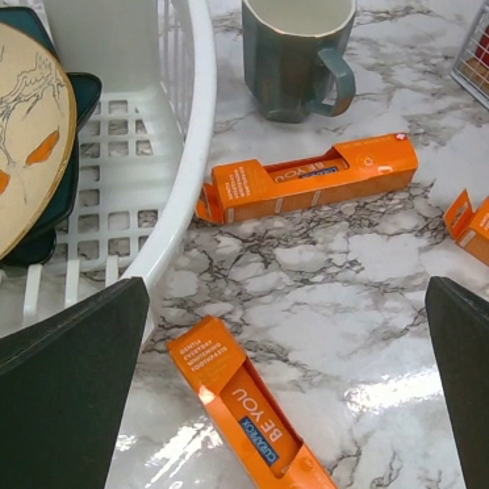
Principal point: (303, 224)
Input: Locate the grey-green ceramic mug relative to the gripper fingertips. Express the answer as x, y, z in mm on the camera axes x right, y down, z forward.
Output: (2, -189, 248)
